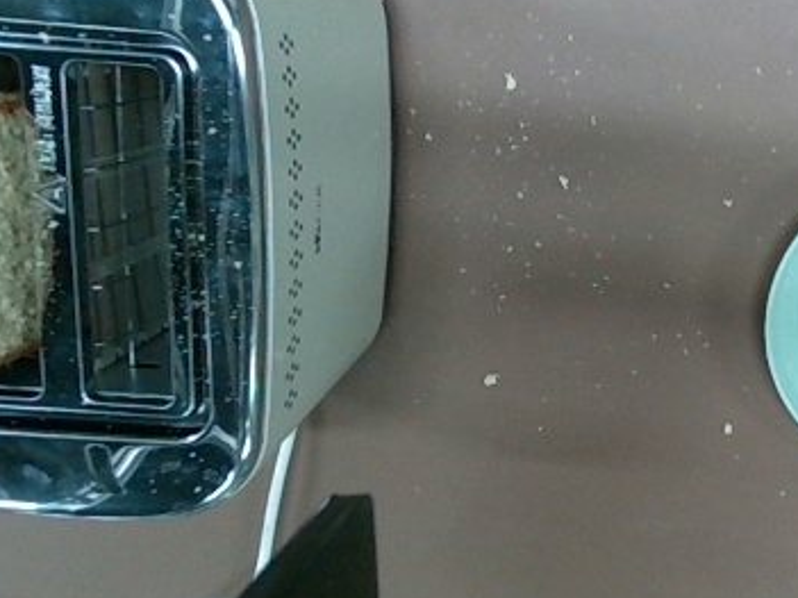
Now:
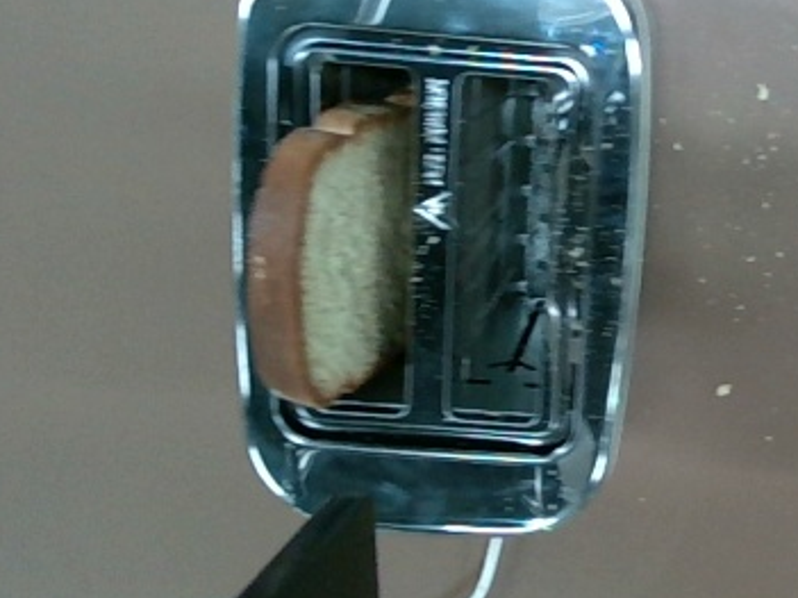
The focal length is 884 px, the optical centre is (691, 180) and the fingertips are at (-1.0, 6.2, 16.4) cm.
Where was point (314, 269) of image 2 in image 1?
out of view
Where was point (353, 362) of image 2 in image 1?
out of view
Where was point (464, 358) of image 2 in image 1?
[115, 341]
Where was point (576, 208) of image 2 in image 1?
[191, 192]
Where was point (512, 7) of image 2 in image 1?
out of view
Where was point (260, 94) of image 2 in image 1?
out of view
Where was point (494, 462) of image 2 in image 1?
[135, 445]
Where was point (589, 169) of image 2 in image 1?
[200, 154]
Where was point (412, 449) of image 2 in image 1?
[51, 432]
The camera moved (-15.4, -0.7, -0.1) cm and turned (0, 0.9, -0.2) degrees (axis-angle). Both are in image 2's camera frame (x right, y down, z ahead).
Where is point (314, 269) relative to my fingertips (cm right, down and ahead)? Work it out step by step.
Match in image 1: out of view, so can't triangulate
Depth ≈ 29.8 cm
Right of the camera = (x - centre x) · depth / focal length = (314 - 691) · 29.8 / 884 = -12.7 cm
Down from the camera = (y - centre y) · depth / focal length = (269 - 180) · 29.8 / 884 = 3.0 cm
From the fingertips = (right, down, depth) - fingertips = (-12.7, 3.0, 29.8) - (-1.0, 6.2, 16.4) = (-11.7, -3.2, 13.4) cm
Between the fingers? no
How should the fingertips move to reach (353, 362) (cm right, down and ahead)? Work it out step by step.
Match in image 1: out of view, so can't triangulate
Depth ≈ 33.2 cm
Right of the camera = (x - centre x) · depth / focal length = (353 - 691) · 33.2 / 884 = -12.7 cm
Down from the camera = (y - centre y) · depth / focal length = (362 - 180) · 33.2 / 884 = 6.8 cm
From the fingertips = (right, down, depth) - fingertips = (-12.7, 6.8, 33.2) - (-1.0, 6.2, 16.4) = (-11.7, 0.6, 16.8) cm
Between the fingers? no
